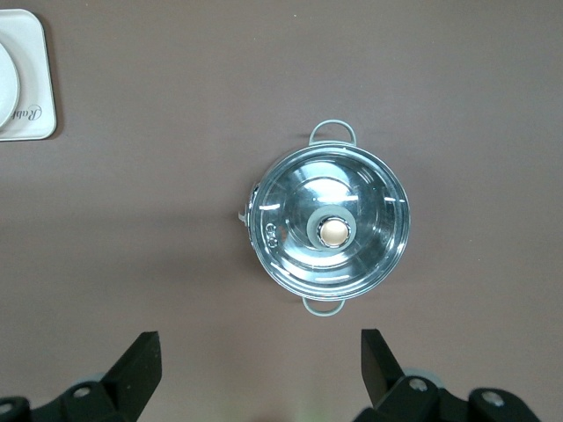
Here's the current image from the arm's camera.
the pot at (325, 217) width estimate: 24.2 centimeters.
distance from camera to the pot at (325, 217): 46.8 centimeters.
